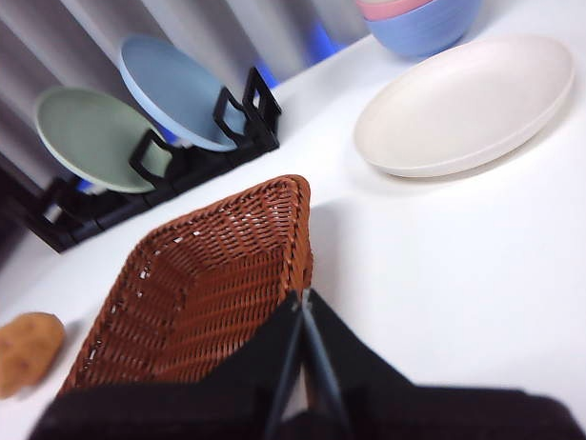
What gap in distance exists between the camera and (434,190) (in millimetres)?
373

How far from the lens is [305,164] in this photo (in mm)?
524

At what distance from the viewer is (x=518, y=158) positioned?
1.146 ft

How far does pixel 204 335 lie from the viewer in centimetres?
36.9

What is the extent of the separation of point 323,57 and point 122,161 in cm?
39.1

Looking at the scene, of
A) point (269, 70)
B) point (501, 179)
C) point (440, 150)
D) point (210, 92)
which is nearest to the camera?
point (501, 179)

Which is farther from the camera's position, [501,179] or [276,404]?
[501,179]

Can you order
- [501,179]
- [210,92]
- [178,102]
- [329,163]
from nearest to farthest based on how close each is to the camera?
[501,179]
[329,163]
[178,102]
[210,92]

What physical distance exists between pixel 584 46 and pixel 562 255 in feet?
0.87

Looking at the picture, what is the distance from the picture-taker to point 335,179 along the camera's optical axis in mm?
466

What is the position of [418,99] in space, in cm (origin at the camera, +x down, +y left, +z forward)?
(-13.5, -14.0, 47.7)

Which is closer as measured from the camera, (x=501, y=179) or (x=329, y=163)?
(x=501, y=179)

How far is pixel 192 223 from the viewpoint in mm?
414

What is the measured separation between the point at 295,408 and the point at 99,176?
22.46 inches

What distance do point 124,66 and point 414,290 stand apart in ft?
1.44

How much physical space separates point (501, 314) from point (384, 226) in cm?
13.1

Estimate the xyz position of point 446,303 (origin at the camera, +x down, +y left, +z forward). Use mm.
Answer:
(57, -104, 289)

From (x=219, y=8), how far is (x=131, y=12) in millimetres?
152

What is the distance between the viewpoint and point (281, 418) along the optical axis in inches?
3.43

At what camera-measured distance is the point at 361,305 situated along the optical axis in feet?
1.07

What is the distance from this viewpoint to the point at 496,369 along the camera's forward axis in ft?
0.80

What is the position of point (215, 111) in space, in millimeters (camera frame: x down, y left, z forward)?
(-148, 105, 589)

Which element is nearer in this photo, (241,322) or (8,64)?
(241,322)
